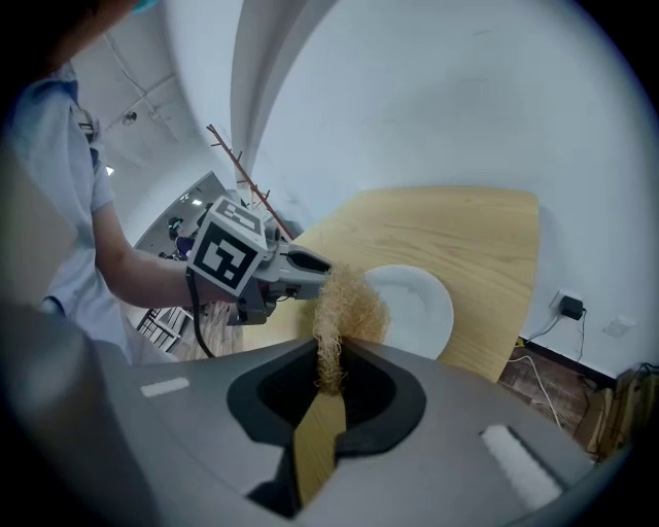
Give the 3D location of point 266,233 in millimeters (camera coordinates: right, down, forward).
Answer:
(-81, -36, 186)

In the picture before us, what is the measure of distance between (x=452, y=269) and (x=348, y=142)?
0.546m

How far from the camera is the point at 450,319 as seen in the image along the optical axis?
133 mm

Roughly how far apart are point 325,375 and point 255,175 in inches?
87.52

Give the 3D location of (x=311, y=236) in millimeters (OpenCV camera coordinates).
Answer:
(-64, -85, 504)

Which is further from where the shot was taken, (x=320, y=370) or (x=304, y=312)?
(x=304, y=312)

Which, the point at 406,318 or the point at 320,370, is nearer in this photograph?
the point at 320,370

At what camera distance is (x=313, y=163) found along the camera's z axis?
72.9cm

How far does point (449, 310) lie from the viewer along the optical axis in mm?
139

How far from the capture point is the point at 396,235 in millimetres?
293

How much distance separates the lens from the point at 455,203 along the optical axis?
0.265m

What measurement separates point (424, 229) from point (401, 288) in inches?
5.63

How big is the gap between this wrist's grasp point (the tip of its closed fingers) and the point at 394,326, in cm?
10.9

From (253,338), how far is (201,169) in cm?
406.4

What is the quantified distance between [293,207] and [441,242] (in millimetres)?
1456

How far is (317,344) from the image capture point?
0.306ft

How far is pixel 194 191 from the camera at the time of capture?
2.618m

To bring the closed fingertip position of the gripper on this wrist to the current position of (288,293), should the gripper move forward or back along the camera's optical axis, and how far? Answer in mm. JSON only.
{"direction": "forward", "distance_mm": 81}

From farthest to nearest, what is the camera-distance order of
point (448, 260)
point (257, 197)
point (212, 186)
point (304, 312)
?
point (212, 186)
point (257, 197)
point (304, 312)
point (448, 260)

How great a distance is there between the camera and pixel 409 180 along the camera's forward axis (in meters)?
0.421

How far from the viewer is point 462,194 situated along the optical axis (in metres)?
0.274

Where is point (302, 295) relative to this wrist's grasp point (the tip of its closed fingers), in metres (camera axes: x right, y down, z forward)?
(-0.029, -0.010, 0.085)

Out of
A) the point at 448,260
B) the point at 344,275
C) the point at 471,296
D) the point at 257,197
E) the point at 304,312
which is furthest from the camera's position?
the point at 257,197

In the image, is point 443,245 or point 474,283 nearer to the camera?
point 474,283

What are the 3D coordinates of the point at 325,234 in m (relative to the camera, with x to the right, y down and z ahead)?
(-0.015, -0.083, 0.460)

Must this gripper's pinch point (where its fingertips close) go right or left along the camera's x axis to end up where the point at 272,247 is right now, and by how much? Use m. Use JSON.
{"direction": "left", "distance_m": 0.066}

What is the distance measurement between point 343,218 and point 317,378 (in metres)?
0.454
